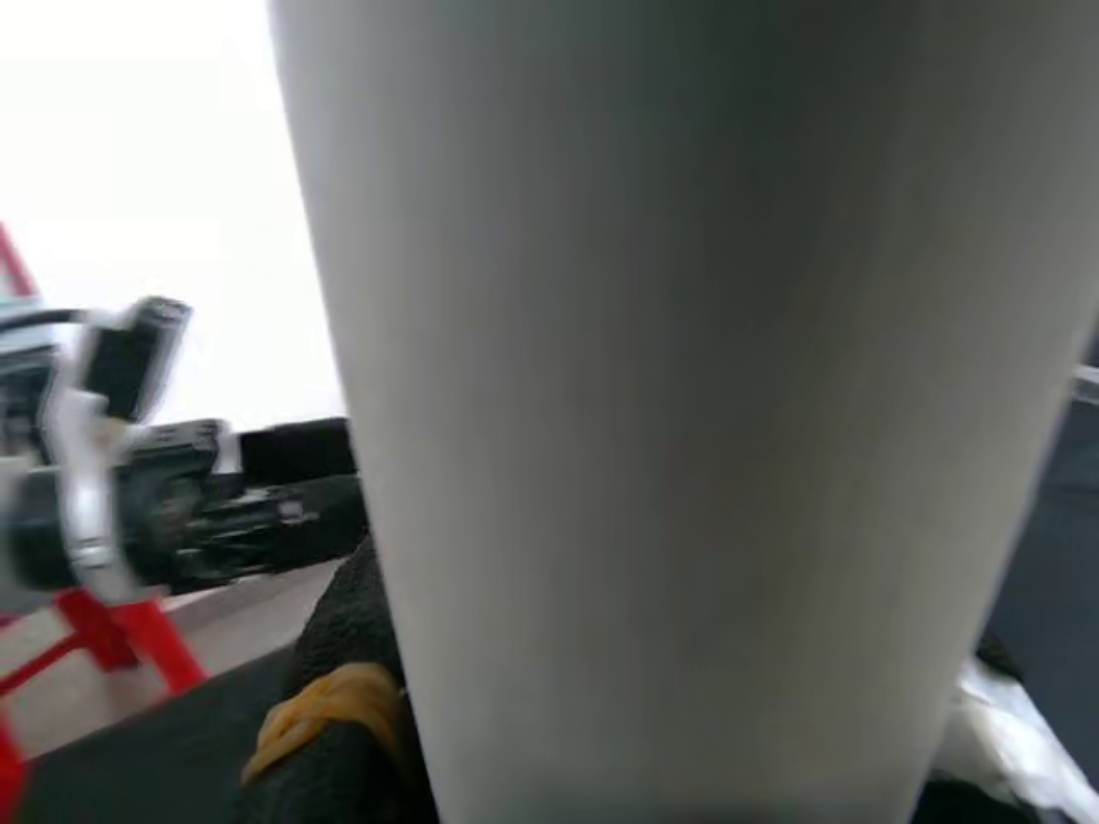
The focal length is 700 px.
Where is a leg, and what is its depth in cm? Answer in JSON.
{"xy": [687, 397], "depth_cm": 4.5}
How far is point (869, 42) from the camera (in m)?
0.037
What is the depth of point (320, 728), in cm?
6.2
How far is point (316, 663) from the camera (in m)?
0.066
